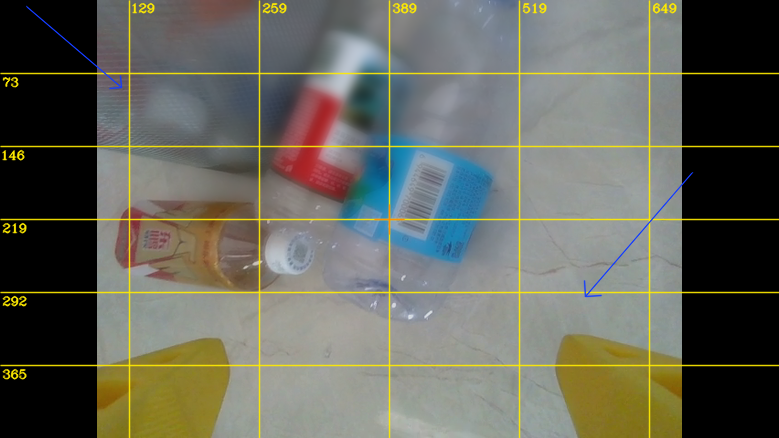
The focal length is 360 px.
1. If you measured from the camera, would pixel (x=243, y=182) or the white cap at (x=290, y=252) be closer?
the white cap at (x=290, y=252)
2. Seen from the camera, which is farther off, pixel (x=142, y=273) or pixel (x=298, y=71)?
pixel (x=142, y=273)
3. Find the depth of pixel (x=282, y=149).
21.4 cm
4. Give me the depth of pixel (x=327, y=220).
21.4 cm
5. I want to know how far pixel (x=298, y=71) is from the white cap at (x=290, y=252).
12.1 cm
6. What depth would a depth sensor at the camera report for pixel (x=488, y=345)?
19.9 cm
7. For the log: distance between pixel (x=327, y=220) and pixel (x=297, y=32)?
12.1 cm
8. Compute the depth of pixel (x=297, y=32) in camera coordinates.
22.5 cm
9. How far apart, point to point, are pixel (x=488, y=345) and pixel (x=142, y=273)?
26.8 cm
